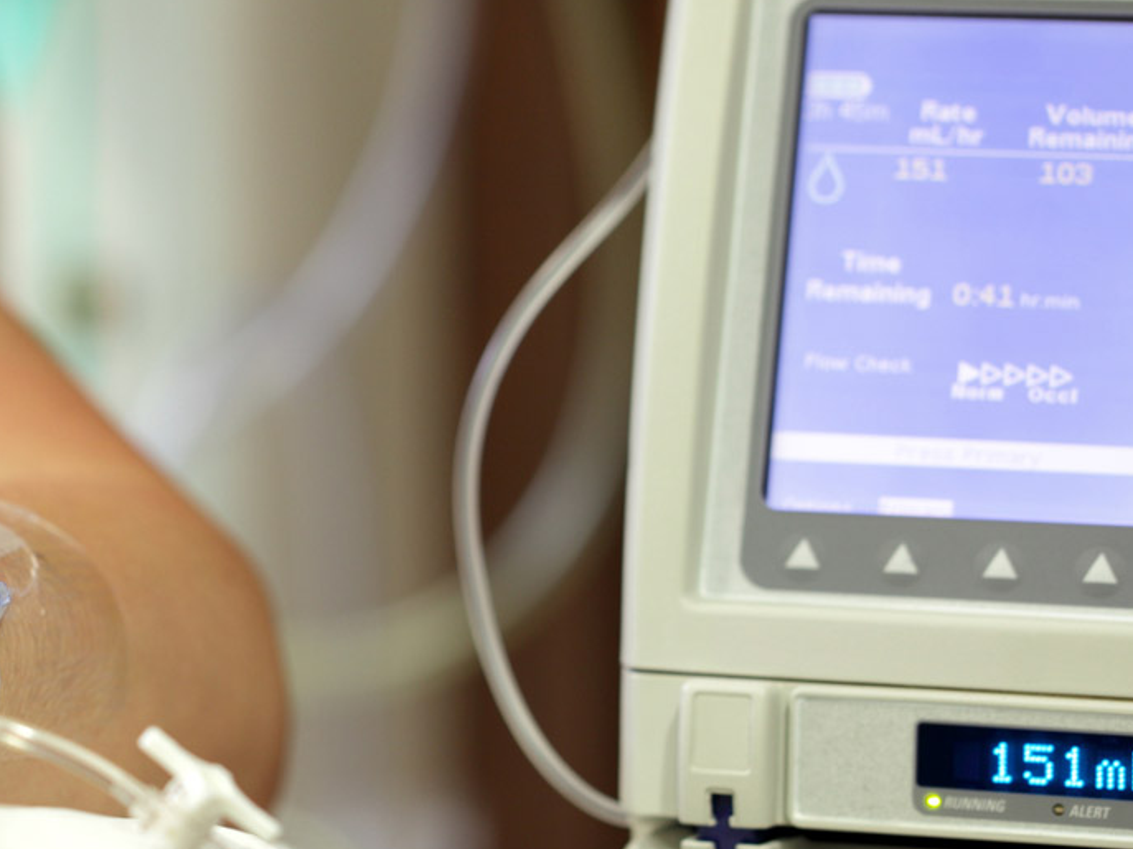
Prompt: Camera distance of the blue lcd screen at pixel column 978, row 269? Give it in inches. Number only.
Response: 22.0

